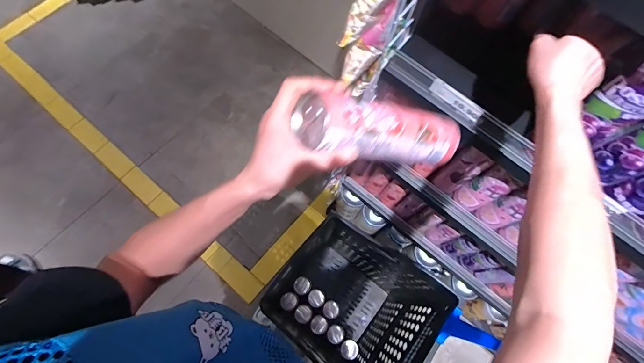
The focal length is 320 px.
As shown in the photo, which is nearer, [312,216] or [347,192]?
[347,192]

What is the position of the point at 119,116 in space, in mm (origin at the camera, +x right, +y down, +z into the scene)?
(-1174, -375, 1877)

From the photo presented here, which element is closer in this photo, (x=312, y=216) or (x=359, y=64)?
(x=359, y=64)

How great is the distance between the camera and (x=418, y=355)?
34.13 inches

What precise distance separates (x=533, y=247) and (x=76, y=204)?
6.630 feet

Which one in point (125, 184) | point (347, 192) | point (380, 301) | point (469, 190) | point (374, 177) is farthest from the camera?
point (125, 184)

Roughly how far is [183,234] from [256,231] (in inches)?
49.71

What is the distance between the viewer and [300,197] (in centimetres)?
164.7

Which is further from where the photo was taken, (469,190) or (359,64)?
(469,190)

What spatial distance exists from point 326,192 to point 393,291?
560 mm

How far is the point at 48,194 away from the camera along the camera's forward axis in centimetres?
172.0

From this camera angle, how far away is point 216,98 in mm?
1954

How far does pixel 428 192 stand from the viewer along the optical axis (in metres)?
0.82

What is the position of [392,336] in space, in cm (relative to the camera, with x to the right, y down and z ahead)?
(24.2, 52.7, 110.6)

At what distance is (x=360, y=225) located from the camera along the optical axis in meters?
1.35

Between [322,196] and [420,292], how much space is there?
0.70 m

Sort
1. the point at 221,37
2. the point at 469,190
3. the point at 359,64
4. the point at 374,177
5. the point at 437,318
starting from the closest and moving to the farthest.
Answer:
1. the point at 359,64
2. the point at 469,190
3. the point at 437,318
4. the point at 374,177
5. the point at 221,37

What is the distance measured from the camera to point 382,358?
3.530ft

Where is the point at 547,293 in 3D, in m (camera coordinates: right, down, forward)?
(0.184, 0.091, 0.264)

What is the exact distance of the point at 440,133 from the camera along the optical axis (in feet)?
1.34

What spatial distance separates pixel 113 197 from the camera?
1708mm

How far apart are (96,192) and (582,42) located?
1996 millimetres

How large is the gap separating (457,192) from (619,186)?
1.054ft
